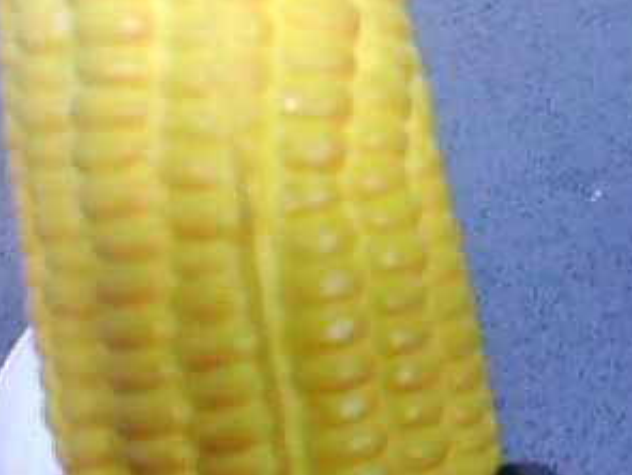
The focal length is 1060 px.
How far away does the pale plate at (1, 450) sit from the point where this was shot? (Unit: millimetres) 445
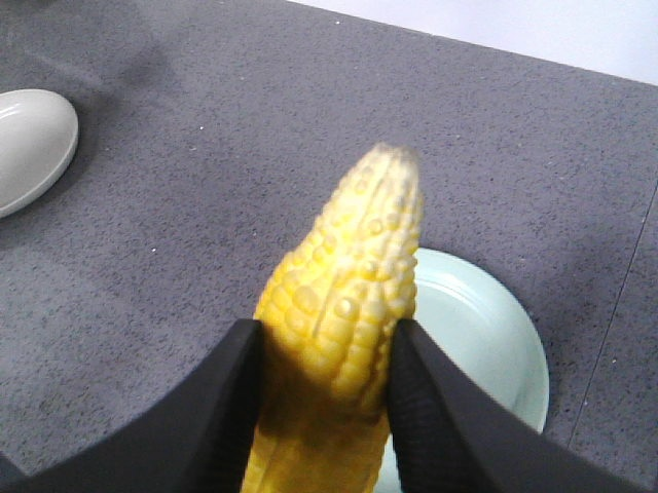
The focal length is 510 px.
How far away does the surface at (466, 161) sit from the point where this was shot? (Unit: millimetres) 502
